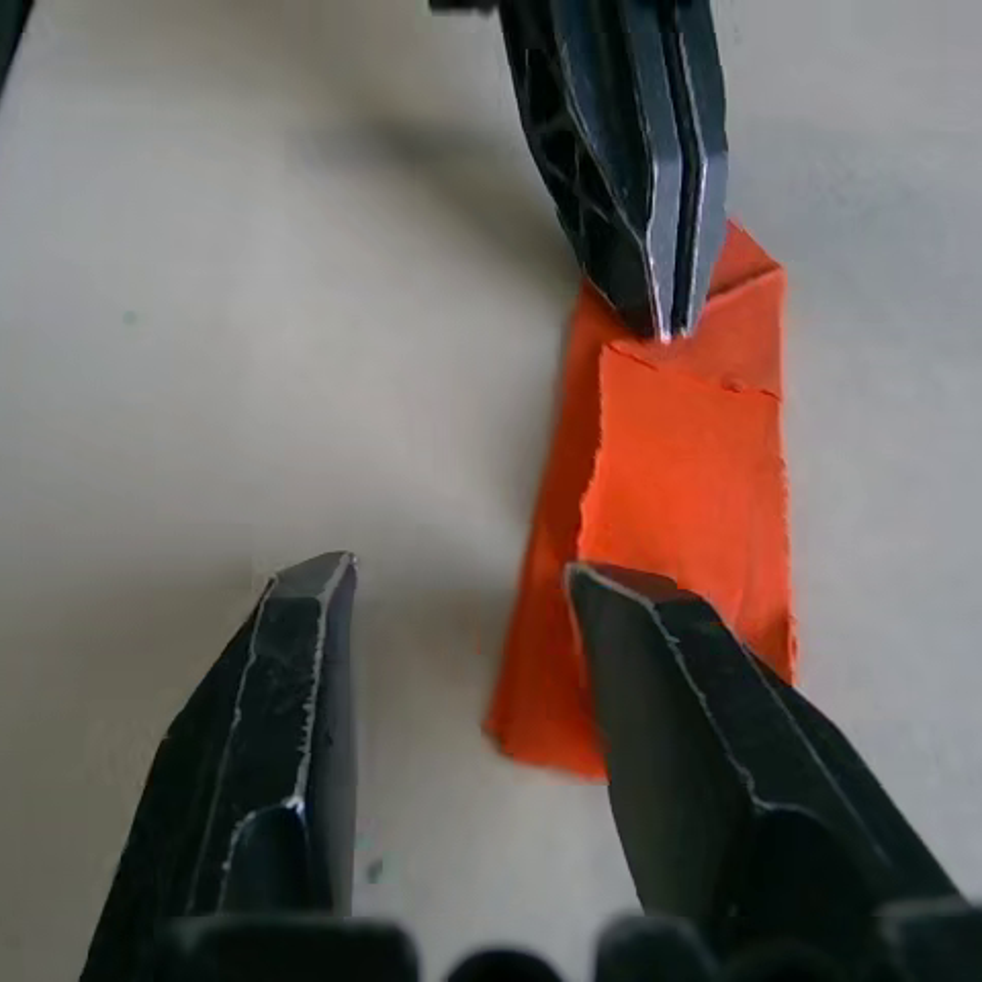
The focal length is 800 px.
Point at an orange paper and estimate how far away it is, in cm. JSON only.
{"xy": [663, 481], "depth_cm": 13.2}
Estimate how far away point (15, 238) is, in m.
0.140
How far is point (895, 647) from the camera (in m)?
0.128
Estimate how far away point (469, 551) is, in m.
0.127
